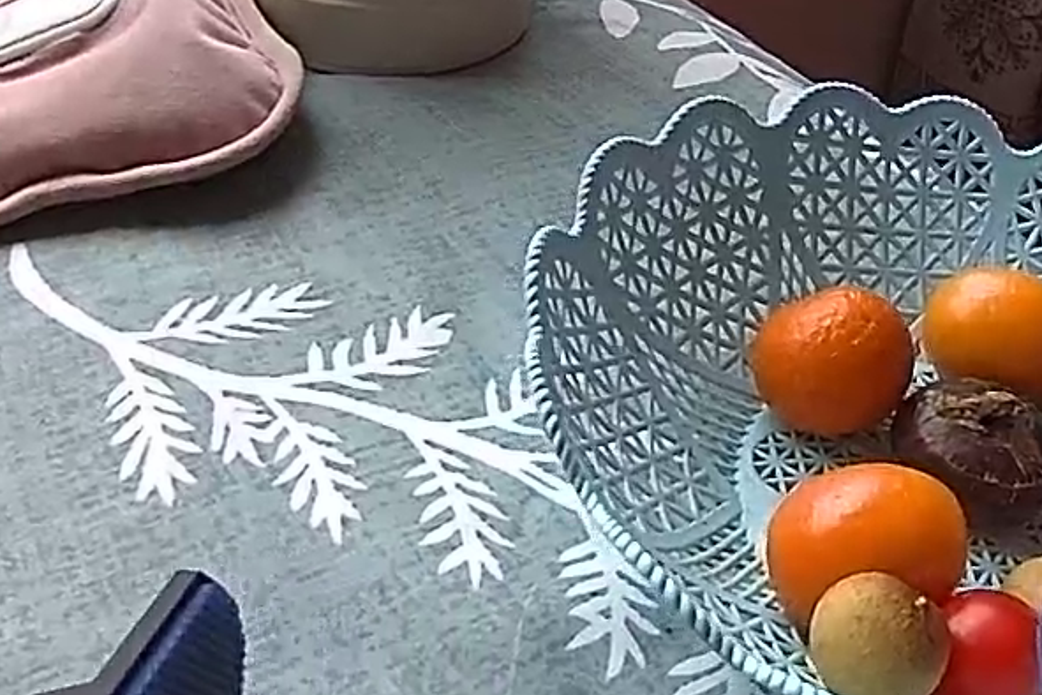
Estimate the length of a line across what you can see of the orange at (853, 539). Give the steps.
Physical span ~ 4.2 cm
Opposite edges: (765, 557), (964, 518)
Span in the image = sqrt((964 - 765)**2 + (557 - 518)**2) = 203 px
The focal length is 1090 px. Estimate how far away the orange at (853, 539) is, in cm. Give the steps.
Depth = focal length * physical span / span in the image = 1090 * 4.2 / 203 = 22.6 cm
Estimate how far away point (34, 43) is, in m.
0.31
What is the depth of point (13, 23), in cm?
31.4
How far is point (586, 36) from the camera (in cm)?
44.0
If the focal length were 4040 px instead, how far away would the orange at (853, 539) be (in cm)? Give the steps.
Depth = focal length * physical span / span in the image = 4040 * 4.2 / 203 = 83.6 cm
